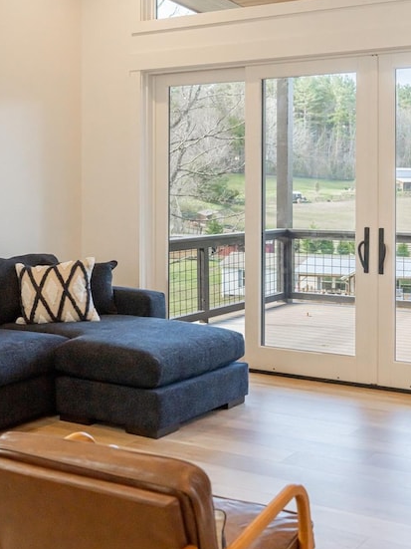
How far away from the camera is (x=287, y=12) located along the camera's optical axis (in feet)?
18.5

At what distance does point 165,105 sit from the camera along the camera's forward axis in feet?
20.8

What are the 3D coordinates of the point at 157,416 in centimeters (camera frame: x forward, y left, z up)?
(440, 25, -74)

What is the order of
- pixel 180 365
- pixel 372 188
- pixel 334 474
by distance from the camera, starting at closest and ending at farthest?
pixel 334 474 → pixel 180 365 → pixel 372 188

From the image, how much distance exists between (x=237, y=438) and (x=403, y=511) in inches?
46.1

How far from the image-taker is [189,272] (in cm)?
633

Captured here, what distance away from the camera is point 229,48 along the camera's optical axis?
586 centimetres

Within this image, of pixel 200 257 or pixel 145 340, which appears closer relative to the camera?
pixel 145 340

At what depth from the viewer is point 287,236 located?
5865 mm

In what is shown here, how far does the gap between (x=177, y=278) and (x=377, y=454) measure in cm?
261

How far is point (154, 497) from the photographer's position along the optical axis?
69.0 inches

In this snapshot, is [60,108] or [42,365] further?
[60,108]

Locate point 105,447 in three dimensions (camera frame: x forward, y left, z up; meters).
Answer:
(1.94, 0.23, -0.40)

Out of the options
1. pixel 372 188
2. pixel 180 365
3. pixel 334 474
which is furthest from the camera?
pixel 372 188

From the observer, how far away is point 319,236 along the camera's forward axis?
5.73 metres

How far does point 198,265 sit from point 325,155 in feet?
4.11

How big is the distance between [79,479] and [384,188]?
3.98 meters

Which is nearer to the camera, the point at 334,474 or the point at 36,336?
the point at 334,474

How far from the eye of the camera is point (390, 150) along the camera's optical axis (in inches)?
213

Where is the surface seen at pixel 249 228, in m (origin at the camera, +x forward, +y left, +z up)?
(5.96, -0.30, 0.32)

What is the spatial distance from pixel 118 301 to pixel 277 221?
3.97 feet

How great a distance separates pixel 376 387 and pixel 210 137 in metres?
2.10

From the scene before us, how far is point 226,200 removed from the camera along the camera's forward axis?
6127mm
